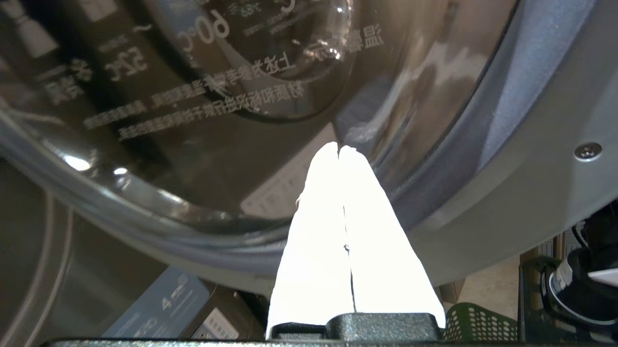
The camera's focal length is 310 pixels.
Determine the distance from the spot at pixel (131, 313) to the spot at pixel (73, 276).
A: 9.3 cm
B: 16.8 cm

A: 9.3 cm

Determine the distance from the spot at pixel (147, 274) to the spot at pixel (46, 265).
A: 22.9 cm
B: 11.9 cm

B: 11.9 cm

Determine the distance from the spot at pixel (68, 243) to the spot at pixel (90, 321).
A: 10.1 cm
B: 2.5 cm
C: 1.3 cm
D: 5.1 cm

A: 10.1 cm

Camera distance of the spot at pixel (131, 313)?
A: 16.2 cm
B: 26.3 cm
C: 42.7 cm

C: 42.7 cm

